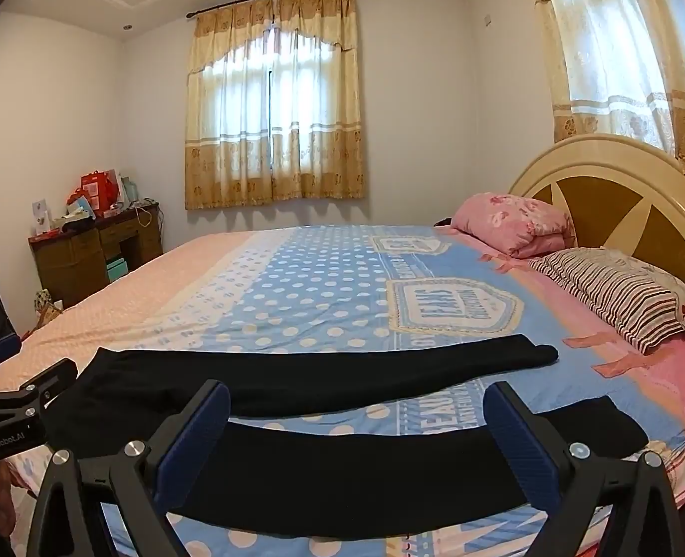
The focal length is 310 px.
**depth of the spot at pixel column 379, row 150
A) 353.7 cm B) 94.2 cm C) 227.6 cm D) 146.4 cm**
C

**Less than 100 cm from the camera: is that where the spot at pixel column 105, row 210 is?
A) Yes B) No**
B

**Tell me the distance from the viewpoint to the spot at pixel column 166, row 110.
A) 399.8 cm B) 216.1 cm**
B

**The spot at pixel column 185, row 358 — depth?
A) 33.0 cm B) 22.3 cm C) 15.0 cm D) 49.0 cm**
D

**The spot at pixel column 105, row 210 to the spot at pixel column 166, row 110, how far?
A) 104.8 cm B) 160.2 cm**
A

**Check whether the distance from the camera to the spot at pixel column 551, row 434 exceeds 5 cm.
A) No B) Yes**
B

